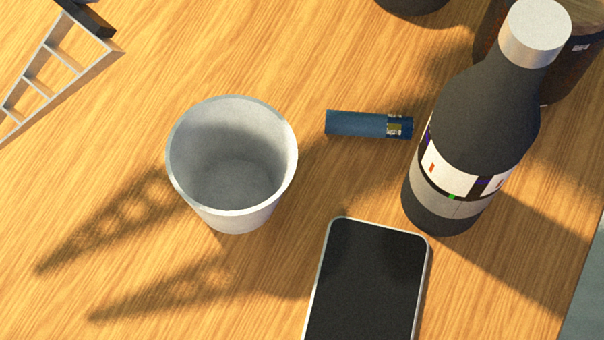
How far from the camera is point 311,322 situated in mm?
539

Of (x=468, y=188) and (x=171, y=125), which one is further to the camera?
(x=171, y=125)

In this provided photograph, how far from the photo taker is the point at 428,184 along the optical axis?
0.512m

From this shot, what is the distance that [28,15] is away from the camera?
63.3 cm

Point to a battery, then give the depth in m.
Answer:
(369, 125), 0.588 m

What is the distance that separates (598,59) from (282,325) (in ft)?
1.081

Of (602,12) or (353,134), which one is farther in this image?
(353,134)

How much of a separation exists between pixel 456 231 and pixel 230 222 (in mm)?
163

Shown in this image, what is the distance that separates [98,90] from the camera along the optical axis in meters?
0.609

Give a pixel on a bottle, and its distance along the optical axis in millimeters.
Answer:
(484,123), 429 millimeters

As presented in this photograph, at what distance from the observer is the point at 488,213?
58.3 centimetres

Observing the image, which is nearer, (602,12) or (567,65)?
(602,12)

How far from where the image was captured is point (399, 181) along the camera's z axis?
1.935 feet

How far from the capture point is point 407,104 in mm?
615

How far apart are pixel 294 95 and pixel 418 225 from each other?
0.139 meters

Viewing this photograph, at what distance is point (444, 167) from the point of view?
478 mm

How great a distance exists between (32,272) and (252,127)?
0.182 metres

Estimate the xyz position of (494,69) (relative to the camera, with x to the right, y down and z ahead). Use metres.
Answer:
(0.096, -0.050, 0.400)

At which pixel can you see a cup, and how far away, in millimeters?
(231,160), 587 millimeters

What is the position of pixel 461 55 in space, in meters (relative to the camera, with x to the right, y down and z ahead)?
(0.126, -0.091, 0.634)
